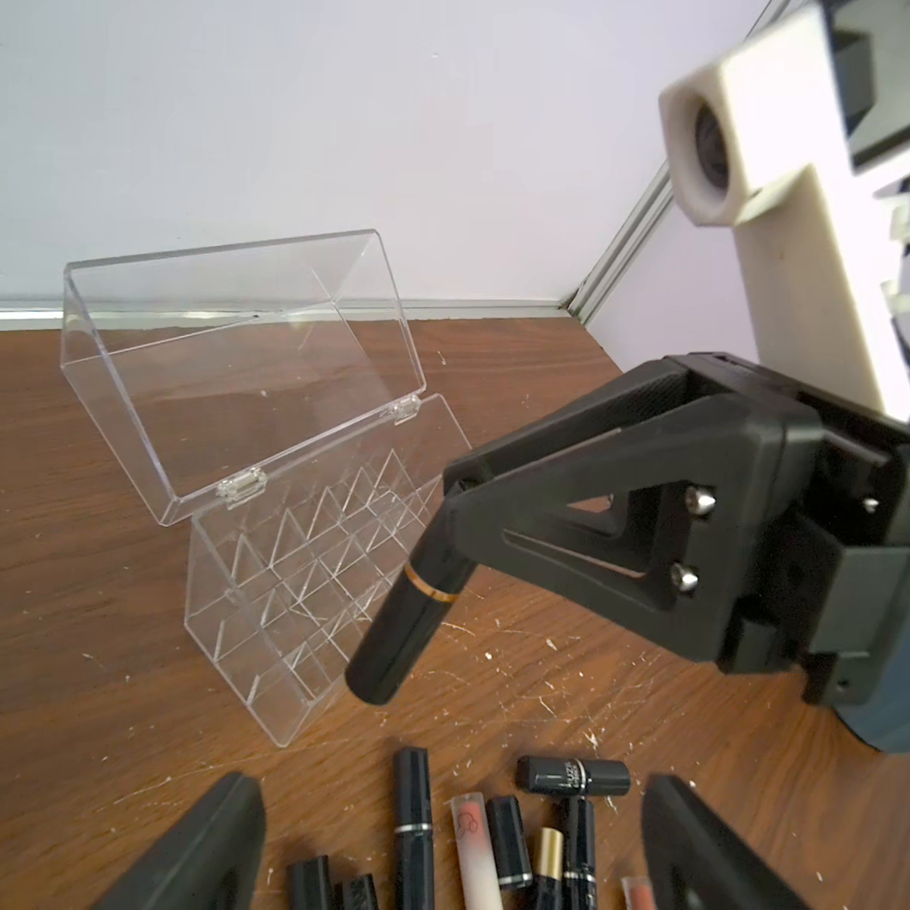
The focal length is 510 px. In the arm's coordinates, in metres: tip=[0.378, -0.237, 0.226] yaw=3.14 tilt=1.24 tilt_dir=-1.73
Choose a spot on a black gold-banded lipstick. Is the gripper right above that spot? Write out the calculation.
Black gold-banded lipstick: pixel (401, 623)
Where the gripper would land: below the image
Gap right in the image ≈ 0.004 m
Gap up in the image ≈ 0.054 m
Image right, in the arm's axes = (cos(yaw), sin(yaw)) = (cos(3.14), sin(3.14)) = (-1.000, 0.002)
Image up, in the arm's axes = (-sin(yaw), cos(yaw)) = (-0.002, -1.000)
Move = gap right × image right + gap up × image up = 0.004 × (-1.000, 0.002) + 0.054 × (-0.002, -1.000) = (-0.004, -0.054) m
Goal = tip + move = (0.378, -0.237) + (-0.004, -0.054) = (0.374, -0.291) m
Distance to move = √((-0.004)² + (-0.054)²) = 0.054 m
Lined up (within 0.02 m)? 0.054 ≥ 0.02, so no
